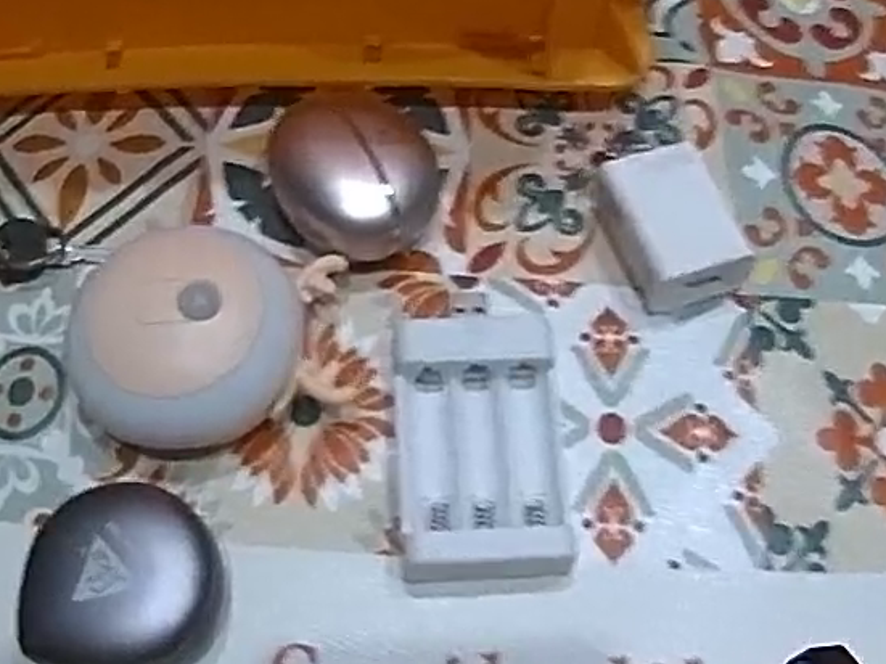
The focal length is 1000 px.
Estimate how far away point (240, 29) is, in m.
0.335
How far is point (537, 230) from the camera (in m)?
0.321
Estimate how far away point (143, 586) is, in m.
0.249
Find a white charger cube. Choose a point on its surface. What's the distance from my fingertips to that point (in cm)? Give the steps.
Where the fingertips would meet: pixel (371, 652), depth ≈ 12.9 cm
White charger cube: pixel (674, 233), depth ≈ 29.2 cm
Ahead = object depth - fingertip depth = 29.2 - 12.9 = 16.3 cm
Right of the fingertips ≈ 9.4 cm
Down from the fingertips ≈ -8.1 cm
Total distance = √(ahead² + right² + down²) = √(16.3² + 9.4² + (-8.1)²) = 20.5 cm
